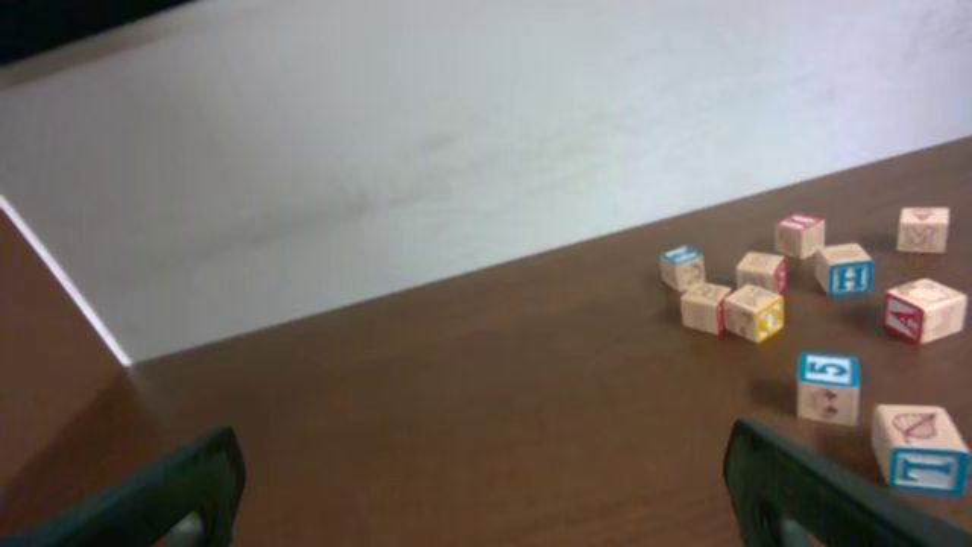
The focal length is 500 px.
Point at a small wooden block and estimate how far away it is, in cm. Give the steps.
Position in the image: (916, 439)
Edges: (918, 490), (921, 406)
Apparent size = sqrt((921 - 918)^2 + (490 - 406)^2) = 84 px
Actual size: about 4.3 cm
Depth = focal length * actual size / apparent size = 500 * 4.3 / 84 = 25.6 cm
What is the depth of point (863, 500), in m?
0.07
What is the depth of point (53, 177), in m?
0.58
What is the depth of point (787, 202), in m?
0.58
